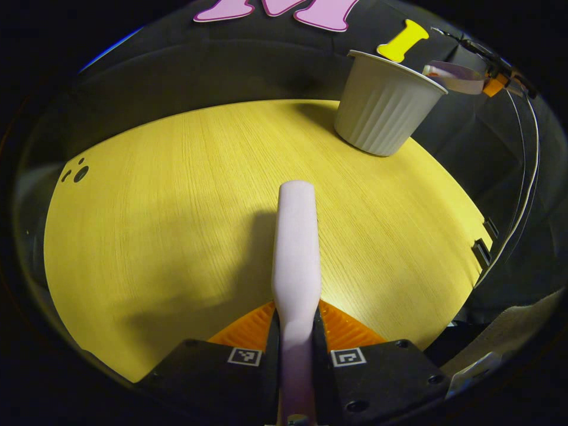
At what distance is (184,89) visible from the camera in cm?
24.7

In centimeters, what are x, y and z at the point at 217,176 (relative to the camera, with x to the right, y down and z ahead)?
(-8.6, -5.3, 23.0)

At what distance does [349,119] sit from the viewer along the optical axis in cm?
28.2

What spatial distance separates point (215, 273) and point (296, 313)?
0.342 ft

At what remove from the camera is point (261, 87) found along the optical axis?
1.045 ft

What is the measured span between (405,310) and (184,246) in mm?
273

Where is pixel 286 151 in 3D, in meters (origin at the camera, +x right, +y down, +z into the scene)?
(0.002, -0.108, 0.278)

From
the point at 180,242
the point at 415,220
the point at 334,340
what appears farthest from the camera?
the point at 415,220

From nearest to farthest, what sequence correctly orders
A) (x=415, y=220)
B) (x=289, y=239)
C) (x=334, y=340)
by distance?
(x=334, y=340) → (x=289, y=239) → (x=415, y=220)

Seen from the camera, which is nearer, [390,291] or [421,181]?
[390,291]

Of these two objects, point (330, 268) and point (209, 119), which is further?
point (209, 119)

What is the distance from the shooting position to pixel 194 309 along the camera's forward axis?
0.15 m

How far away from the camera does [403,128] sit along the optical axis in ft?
0.79

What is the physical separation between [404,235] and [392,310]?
123 millimetres

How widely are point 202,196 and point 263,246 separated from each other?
10.0 cm

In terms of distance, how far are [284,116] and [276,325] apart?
0.38m

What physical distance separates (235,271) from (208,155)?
186 mm

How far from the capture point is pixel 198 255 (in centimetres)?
17.5

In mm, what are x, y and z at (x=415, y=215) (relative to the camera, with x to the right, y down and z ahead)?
(211, 3, 254)

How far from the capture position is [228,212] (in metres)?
0.21

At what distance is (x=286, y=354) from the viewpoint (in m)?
0.08

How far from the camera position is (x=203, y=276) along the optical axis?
0.17 meters

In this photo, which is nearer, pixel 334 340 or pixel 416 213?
pixel 334 340
